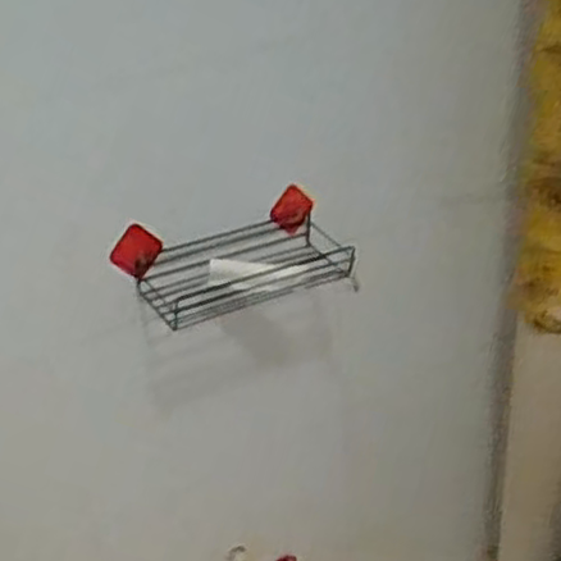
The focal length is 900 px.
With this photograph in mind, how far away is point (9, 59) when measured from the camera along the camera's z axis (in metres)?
1.05

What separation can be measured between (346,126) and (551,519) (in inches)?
40.33

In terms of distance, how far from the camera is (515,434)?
1.71m

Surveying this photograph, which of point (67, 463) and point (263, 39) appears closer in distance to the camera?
point (263, 39)

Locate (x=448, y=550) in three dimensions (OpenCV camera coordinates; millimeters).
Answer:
(351, 559, 1812)

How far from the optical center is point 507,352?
158.9 cm

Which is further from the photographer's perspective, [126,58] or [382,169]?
[382,169]

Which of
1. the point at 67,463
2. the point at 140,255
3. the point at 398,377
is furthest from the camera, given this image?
the point at 398,377

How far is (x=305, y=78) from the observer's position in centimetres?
118.2

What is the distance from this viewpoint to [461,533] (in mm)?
1799

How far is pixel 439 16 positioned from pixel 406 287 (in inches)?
18.02

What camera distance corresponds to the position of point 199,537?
1.49 meters

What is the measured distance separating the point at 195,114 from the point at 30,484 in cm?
61.1

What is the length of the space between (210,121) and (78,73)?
0.675 feet

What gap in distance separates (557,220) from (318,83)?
47.0 centimetres

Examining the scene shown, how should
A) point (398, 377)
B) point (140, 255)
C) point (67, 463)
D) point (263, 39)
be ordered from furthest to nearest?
point (398, 377), point (67, 463), point (140, 255), point (263, 39)

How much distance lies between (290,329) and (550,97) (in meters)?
0.49

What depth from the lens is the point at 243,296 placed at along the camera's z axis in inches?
49.68

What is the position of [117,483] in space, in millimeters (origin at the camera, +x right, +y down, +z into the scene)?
(-262, 324, 1409)

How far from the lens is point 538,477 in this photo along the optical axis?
1771 mm

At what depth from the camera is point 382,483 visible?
5.409 feet

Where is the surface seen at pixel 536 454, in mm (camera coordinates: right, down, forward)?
(506, 342, 1744)

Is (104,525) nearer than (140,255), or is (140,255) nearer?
(140,255)
